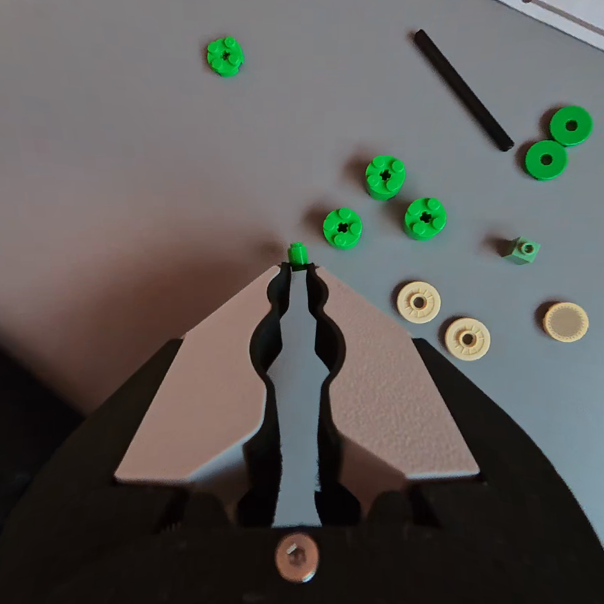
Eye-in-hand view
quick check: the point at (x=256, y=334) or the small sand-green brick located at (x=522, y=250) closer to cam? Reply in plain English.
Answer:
That would be the point at (x=256, y=334).
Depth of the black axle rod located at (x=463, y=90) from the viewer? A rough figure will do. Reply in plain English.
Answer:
Maybe 153 millimeters.
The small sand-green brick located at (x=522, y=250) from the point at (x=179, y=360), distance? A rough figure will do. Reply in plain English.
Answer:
Just about 132 millimeters.
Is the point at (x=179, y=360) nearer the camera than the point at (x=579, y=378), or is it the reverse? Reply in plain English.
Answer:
The nearer one is the point at (x=179, y=360).
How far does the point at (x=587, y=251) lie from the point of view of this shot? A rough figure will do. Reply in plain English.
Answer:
About 150 millimeters from the camera.
